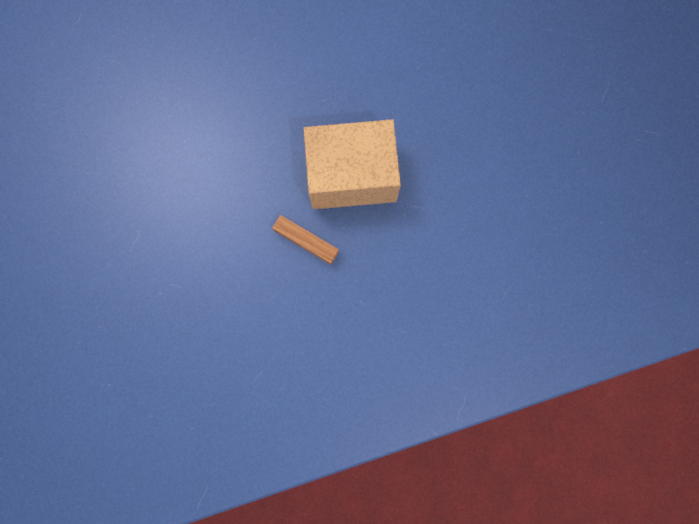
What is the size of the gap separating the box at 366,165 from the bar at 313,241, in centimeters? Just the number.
2.1
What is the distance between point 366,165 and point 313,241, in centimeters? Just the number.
8.2
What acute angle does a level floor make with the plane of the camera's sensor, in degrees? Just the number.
10
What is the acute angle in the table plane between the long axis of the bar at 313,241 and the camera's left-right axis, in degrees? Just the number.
31
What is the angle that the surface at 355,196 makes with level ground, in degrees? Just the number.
90
